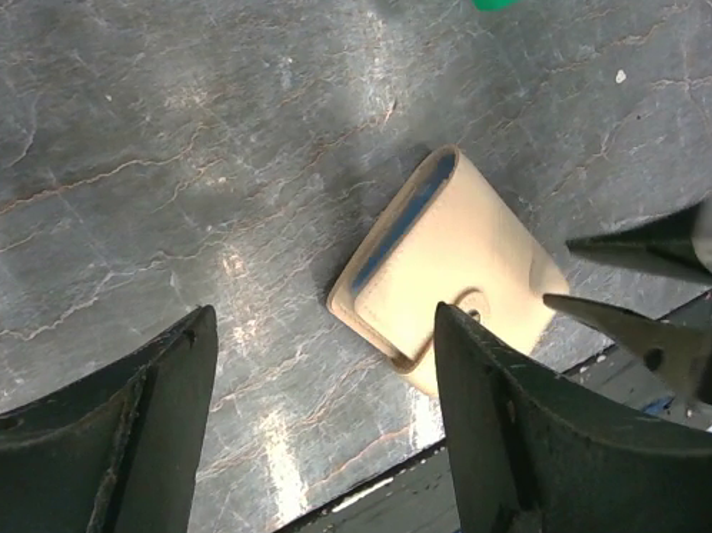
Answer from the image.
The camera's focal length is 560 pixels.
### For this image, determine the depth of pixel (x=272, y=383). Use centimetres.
Measured from the camera, pixel (x=272, y=383) is 21 cm away.

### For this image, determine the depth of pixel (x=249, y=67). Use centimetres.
Measured from the camera, pixel (x=249, y=67) is 17 cm away.

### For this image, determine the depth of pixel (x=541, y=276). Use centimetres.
Measured from the camera, pixel (x=541, y=276) is 25 cm away.

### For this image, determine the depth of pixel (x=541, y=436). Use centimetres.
Measured from the camera, pixel (x=541, y=436) is 8 cm away.

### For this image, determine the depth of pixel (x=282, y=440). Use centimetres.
Measured from the camera, pixel (x=282, y=440) is 22 cm away.

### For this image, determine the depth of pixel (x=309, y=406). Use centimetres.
Measured from the camera, pixel (x=309, y=406) is 22 cm away.

